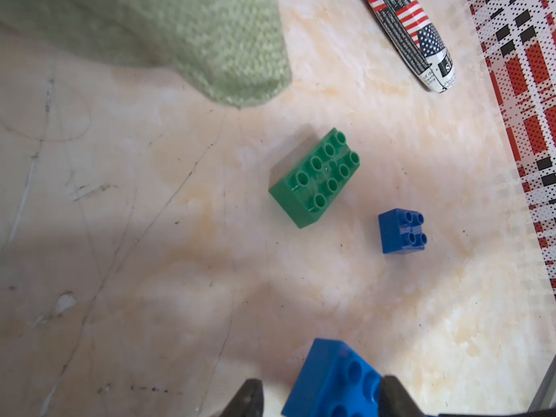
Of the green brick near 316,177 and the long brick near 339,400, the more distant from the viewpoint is the green brick.
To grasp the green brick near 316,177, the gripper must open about 0.03 meters.
